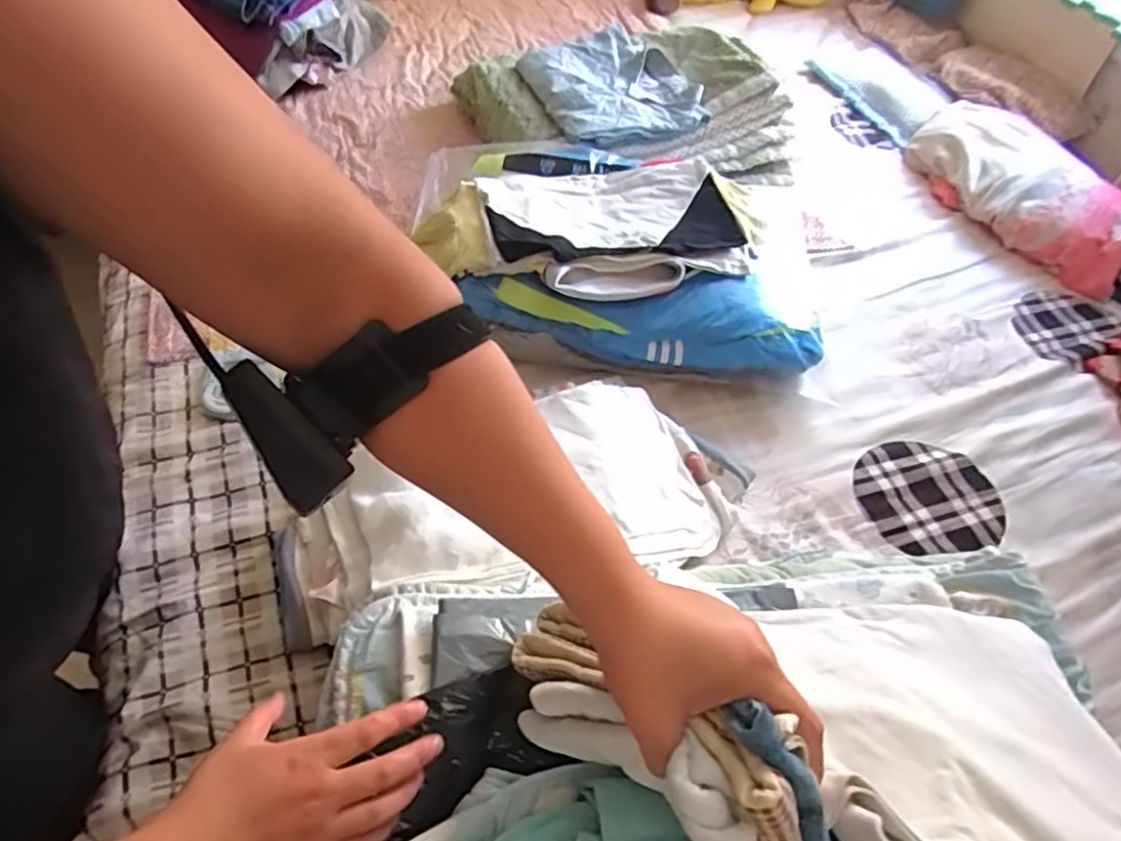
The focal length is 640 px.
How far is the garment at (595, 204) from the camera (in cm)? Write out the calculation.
Endpoints: (487, 219), (730, 204)
True size ≈ 33.8 cm
Size in the image = √((730 − 487)² + (219 − 204)²) = 243 px
Distance = focal length × true size / size in the image = 640 × 33.8 / 243 = 89.0 cm
